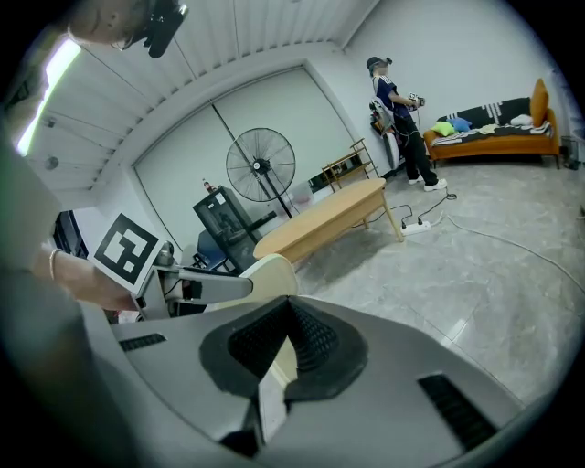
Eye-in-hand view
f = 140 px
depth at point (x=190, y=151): 1.68 meters.
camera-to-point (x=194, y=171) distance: 1.77 meters.
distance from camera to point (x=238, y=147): 1.28 meters.
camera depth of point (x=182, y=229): 1.93 meters.
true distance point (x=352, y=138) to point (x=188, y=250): 3.20 meters.
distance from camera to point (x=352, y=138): 1.99 meters.
